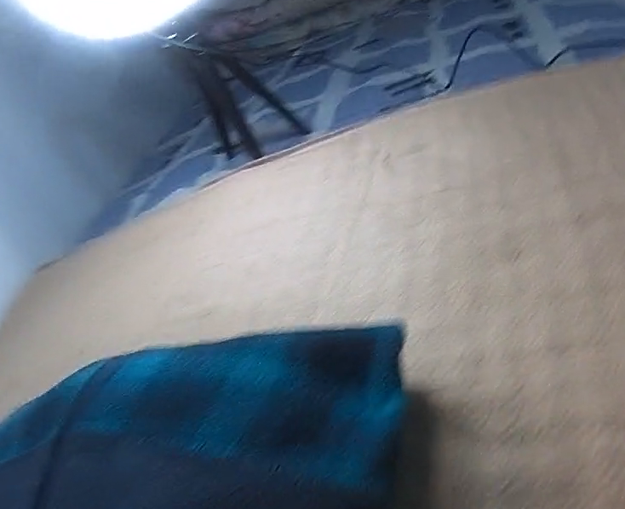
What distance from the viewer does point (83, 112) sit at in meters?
0.893

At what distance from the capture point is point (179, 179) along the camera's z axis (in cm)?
73.9

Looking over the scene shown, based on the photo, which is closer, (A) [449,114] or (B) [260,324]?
(B) [260,324]

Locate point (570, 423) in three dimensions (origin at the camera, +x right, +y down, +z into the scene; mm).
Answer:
(110, 66, 196)

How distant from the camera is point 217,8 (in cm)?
104.7

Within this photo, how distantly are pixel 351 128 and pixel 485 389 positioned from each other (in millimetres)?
363

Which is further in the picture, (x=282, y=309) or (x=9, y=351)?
(x=9, y=351)

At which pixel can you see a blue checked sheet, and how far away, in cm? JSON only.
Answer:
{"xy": [522, 20], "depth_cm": 67.2}

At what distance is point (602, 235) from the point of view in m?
0.271

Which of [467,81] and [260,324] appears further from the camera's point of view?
[467,81]

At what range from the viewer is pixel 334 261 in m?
0.370

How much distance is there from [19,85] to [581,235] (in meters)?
0.869

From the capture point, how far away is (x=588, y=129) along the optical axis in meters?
0.358

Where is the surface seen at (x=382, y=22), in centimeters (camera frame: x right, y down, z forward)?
(13.2, -45.3, 94.1)

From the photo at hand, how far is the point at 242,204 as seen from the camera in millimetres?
521

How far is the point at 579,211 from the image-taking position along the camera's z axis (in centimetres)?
29.5

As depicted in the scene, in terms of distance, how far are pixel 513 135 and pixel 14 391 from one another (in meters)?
0.538

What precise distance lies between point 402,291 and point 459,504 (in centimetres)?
14.4
